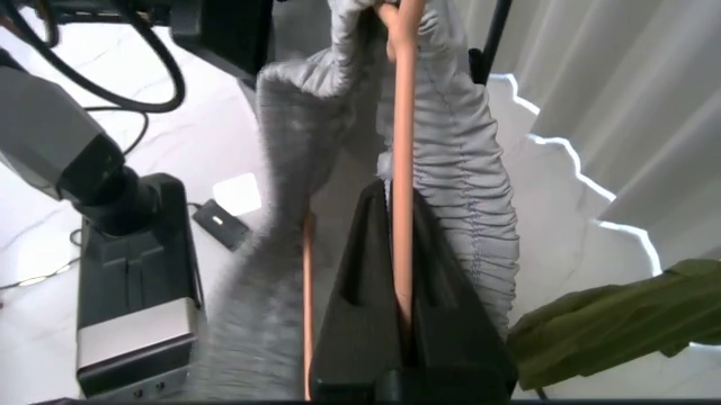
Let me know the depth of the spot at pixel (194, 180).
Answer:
1.374 meters.
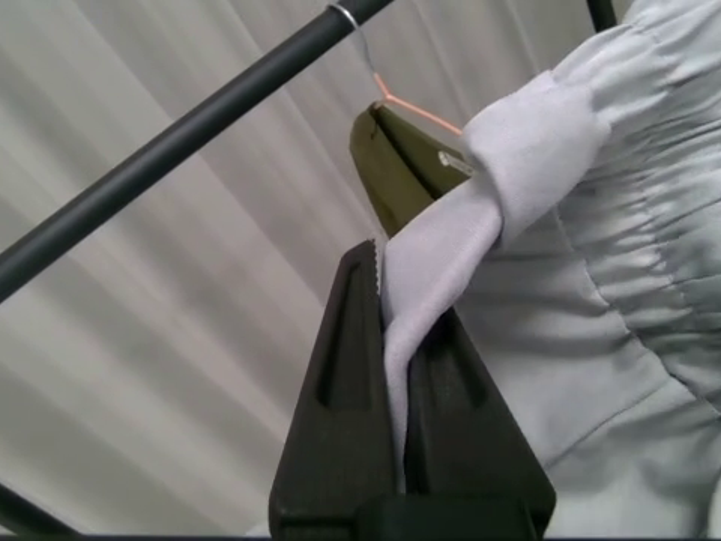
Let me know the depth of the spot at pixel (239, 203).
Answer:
0.963 meters.
